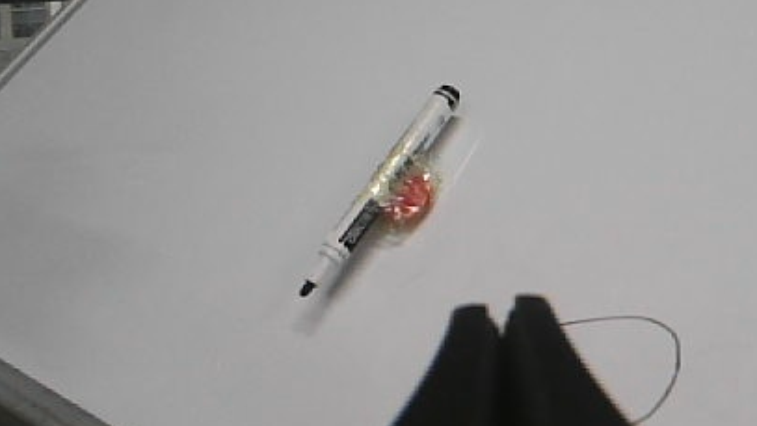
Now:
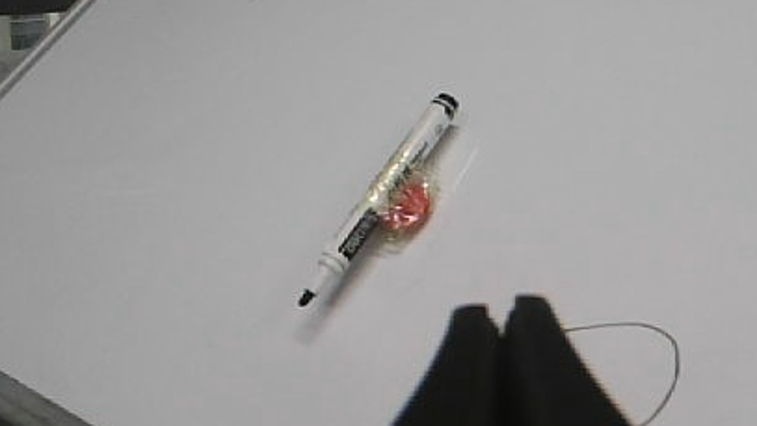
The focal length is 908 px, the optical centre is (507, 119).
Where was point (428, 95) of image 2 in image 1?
[430, 87]
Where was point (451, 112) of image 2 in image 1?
[453, 103]
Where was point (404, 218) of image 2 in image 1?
[405, 209]
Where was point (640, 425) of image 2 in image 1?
[639, 419]
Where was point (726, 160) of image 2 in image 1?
[728, 155]
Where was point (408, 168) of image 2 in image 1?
[409, 159]
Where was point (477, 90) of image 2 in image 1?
[478, 82]
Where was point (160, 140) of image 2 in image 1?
[161, 130]
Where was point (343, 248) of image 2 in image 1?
[344, 239]
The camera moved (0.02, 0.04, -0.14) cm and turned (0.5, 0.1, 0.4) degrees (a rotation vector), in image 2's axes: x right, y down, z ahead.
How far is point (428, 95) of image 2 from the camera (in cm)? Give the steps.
In image 1: (430, 87)
Lens distortion: small
With the camera's turn undone = (430, 87) rotated by (-0.5, -0.1, -0.4) degrees = (428, 95)
Parallax in x = 428 − 428 = 0 px, too small to triangulate
Depth by eye ≈ 53.5 cm
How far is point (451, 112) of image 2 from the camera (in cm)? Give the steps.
In image 1: (453, 103)
Lens distortion: small
With the camera's turn undone = (453, 103) rotated by (-0.5, -0.1, -0.4) degrees = (451, 111)
Parallax in y = 111 − 112 = -1 px, too small to triangulate
Depth by eye ≈ 49.9 cm
